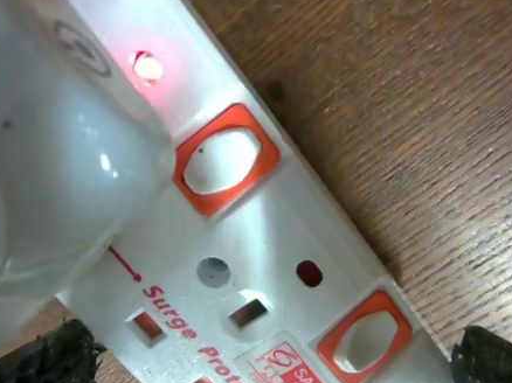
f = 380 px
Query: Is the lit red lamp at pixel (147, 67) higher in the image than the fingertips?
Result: yep
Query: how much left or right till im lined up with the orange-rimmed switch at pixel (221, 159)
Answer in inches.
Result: 0.5 inches to the left
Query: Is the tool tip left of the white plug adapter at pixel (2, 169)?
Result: nope
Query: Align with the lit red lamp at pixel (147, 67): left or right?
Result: left
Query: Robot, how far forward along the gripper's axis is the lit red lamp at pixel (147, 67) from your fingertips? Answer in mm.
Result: 7 millimeters
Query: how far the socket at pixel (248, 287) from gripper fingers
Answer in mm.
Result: 19 millimeters
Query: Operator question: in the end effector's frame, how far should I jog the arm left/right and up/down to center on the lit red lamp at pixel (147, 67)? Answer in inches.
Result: 1.0 inches to the left / 2.5 inches up
